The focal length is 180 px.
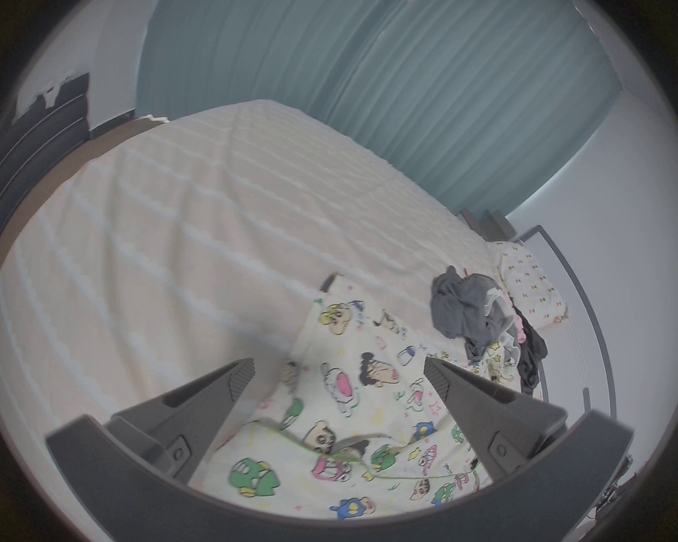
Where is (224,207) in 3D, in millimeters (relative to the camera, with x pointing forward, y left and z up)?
(248, 176, 98)

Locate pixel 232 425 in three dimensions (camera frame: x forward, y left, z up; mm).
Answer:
(123, 98, -143)

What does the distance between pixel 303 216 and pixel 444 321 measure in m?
0.353

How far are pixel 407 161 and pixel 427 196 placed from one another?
36.0 cm

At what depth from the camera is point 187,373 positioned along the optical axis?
128 millimetres

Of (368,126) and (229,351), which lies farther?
(368,126)

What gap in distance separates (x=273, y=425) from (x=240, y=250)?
8.22 inches

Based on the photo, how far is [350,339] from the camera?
235 mm

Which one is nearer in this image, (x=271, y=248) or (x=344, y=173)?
(x=271, y=248)

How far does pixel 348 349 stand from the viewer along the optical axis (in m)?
0.226

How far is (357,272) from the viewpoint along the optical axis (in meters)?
0.313

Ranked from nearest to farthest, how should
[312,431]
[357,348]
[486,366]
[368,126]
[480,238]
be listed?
1. [312,431]
2. [357,348]
3. [486,366]
4. [368,126]
5. [480,238]

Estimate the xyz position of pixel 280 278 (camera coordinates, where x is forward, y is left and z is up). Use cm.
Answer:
(23.5, 7.6, -1.0)

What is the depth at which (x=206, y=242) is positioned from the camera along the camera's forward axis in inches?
8.15

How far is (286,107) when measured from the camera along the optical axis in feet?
2.334

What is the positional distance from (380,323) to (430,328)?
140 millimetres

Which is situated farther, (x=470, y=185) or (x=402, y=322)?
(x=470, y=185)

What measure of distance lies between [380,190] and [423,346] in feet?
1.650

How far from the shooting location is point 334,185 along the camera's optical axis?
1.467 ft

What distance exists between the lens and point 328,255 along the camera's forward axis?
30.1 cm

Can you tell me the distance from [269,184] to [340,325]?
0.294 m

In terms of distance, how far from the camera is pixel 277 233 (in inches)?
10.80

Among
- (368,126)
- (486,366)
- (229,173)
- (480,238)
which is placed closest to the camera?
(229,173)
